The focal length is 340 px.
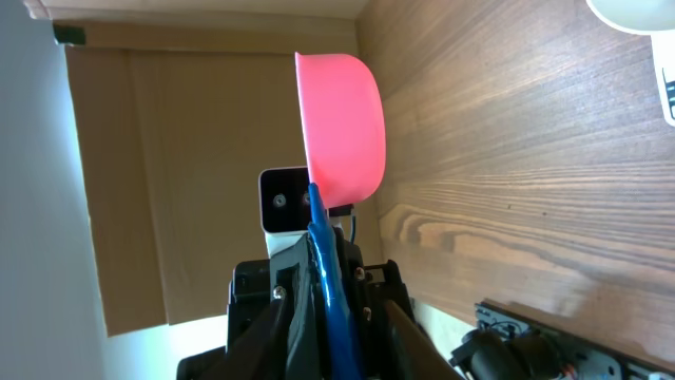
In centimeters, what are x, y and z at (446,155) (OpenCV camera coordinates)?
(22.6, -6.7, 68.4)

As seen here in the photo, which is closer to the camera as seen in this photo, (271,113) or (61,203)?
(271,113)

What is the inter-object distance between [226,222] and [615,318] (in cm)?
79.9

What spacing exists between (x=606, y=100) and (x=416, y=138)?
40.5 cm

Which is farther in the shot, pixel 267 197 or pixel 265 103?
pixel 265 103

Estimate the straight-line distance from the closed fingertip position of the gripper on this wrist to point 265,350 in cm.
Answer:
2.9

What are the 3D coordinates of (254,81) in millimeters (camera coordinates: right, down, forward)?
(-216, -293, 931)

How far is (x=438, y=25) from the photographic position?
2.186 ft

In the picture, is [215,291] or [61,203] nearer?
[215,291]

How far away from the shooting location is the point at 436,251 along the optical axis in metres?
0.757

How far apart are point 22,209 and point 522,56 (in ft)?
6.905

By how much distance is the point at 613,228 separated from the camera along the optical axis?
0.407m

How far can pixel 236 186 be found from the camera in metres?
0.911

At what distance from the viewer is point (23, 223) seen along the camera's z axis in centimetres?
161.6

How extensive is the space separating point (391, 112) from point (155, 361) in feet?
5.673

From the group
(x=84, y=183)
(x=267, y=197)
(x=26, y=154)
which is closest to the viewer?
(x=267, y=197)

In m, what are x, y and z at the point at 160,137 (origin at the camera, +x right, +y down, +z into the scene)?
(-0.436, -0.130, 0.858)

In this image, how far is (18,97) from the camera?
1.597 m

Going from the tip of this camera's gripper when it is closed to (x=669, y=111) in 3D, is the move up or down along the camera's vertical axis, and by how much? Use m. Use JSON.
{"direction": "up", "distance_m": 0.111}

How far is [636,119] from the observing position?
0.372 metres

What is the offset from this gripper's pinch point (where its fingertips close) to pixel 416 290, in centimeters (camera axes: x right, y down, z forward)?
(20.6, 22.0, 76.2)

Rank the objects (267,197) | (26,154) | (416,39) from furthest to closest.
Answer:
1. (26,154)
2. (416,39)
3. (267,197)

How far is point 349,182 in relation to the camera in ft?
0.442

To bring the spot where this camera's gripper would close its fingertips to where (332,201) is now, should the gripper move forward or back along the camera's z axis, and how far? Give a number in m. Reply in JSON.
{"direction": "forward", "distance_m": 0.044}

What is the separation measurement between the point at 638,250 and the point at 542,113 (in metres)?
0.206

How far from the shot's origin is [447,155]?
26.79 inches

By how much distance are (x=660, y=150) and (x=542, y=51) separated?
193 mm
